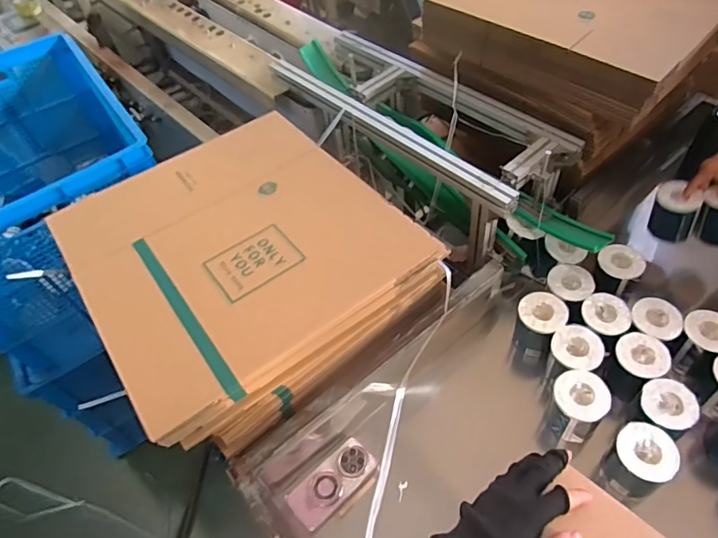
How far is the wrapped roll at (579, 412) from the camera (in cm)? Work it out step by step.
Endpoints: (589, 371), (565, 449)
Real size ~ 15.5 cm
Size in the image = sqrt((589 - 565)**2 + (449 - 371)**2) = 82 px
Focal length ~ 500 px
Depth = focal length * real size / size in the image = 500 * 15.5 / 82 = 94.5 cm
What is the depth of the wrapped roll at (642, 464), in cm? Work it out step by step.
Endpoints: (663, 430), (616, 498)
Real size ~ 14.3 cm
Size in the image = sqrt((663 - 616)**2 + (498 - 430)**2) = 83 px
Depth = focal length * real size / size in the image = 500 * 14.3 / 83 = 86.1 cm
